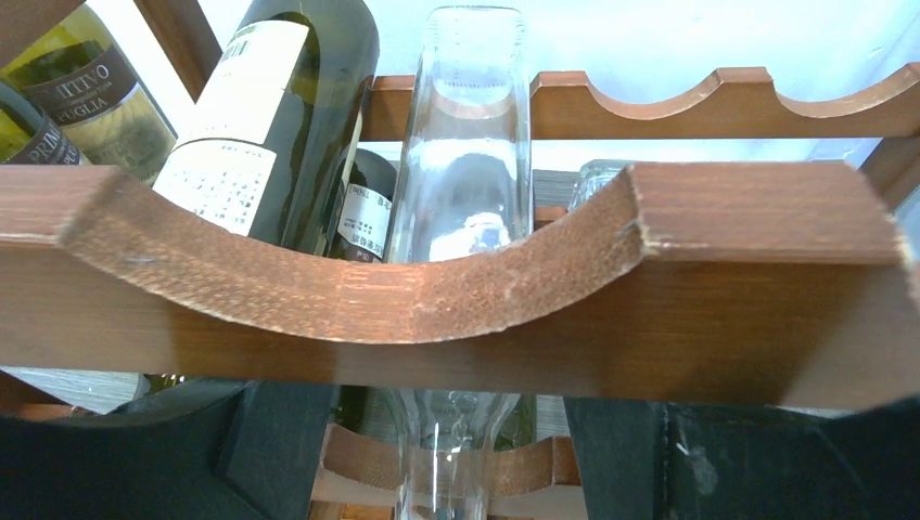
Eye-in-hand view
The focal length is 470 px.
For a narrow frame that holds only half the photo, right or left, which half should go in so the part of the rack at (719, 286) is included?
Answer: right
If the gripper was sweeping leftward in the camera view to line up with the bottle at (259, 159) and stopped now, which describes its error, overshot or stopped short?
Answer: stopped short
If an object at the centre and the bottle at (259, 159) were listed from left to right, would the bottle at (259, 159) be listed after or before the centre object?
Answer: before
